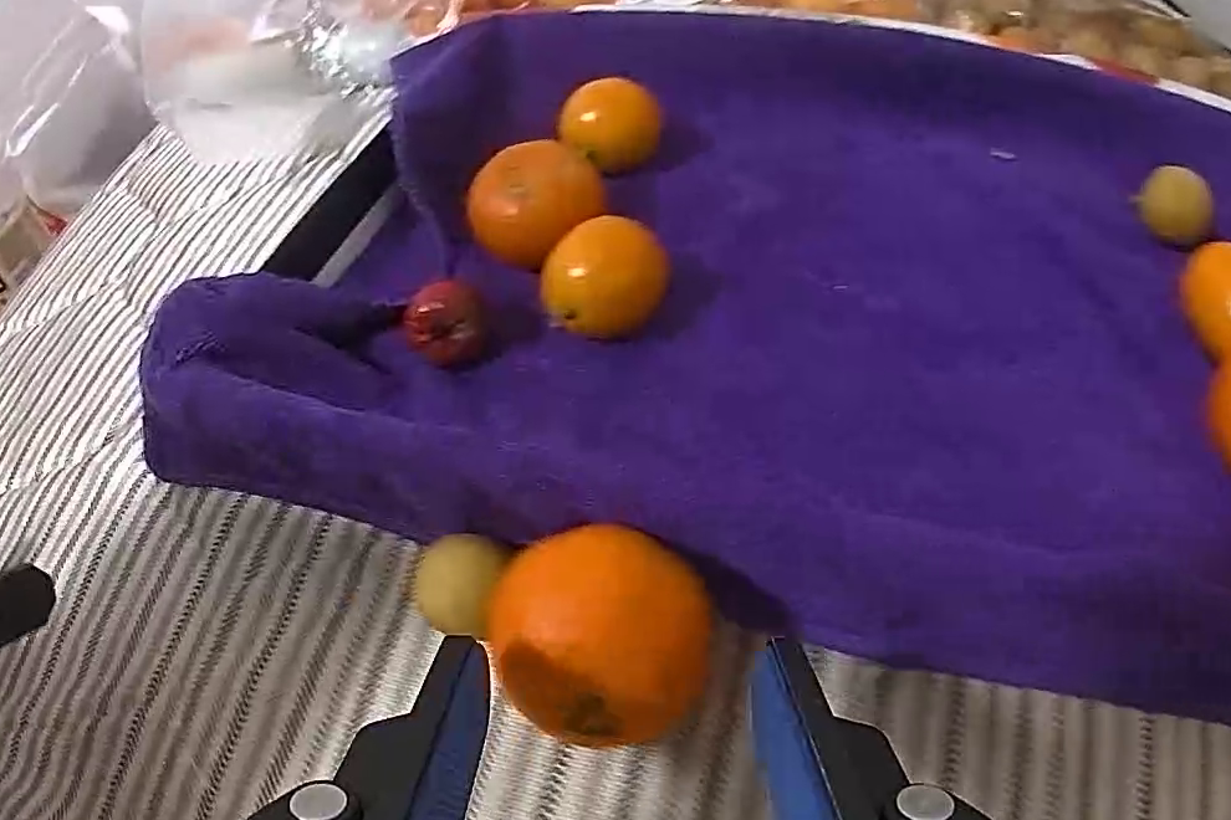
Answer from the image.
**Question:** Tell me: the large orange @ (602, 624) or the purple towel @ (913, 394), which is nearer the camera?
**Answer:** The large orange

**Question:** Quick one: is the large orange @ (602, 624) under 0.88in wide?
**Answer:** No

